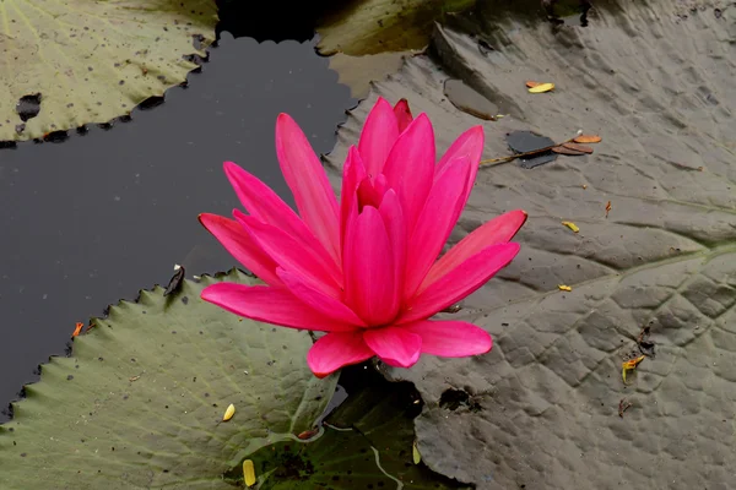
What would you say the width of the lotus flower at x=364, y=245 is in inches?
Probably around 5.5 in.
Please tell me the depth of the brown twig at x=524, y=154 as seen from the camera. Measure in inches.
Roughly 25.7 in.
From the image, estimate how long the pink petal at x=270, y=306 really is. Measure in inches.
It measures roughly 2.6 in.
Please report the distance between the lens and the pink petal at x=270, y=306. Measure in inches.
Around 19.9 in.
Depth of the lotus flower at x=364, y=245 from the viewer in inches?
Estimated at 19.2 in.
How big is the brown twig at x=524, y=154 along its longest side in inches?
Around 2.1 in, longest side.
